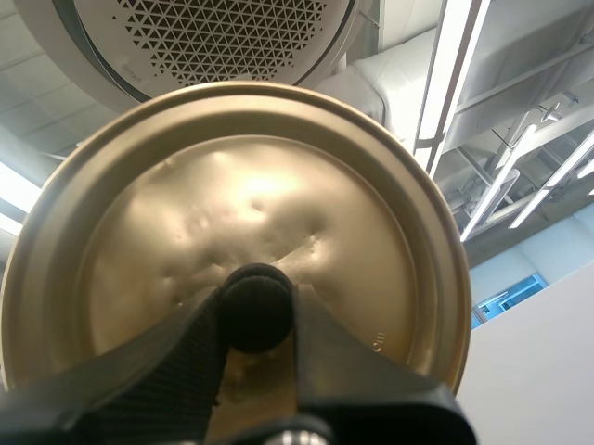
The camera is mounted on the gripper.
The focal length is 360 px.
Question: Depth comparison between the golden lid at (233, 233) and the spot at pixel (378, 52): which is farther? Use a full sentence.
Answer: When the golden lid at (233, 233) and the spot at pixel (378, 52) are compared by camera distance, the farther is the spot at pixel (378, 52).

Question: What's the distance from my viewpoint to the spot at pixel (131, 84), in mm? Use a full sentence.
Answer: The spot at pixel (131, 84) lies at roughly 861 millimeters from the camera.

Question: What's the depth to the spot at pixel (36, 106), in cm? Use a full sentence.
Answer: Looking through the camera, the spot at pixel (36, 106) is about 160.4 centimeters away.

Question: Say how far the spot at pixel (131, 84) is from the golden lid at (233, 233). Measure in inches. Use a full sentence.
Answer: distance from the spot at pixel (131, 84) to the golden lid at (233, 233) is roughly 34.6 inches

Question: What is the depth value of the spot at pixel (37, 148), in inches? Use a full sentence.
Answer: From the viewpoint of this photo, the spot at pixel (37, 148) is 69.1 inches away.

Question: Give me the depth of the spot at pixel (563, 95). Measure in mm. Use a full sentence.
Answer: Looking through the camera, the spot at pixel (563, 95) is about 3636 millimeters away.

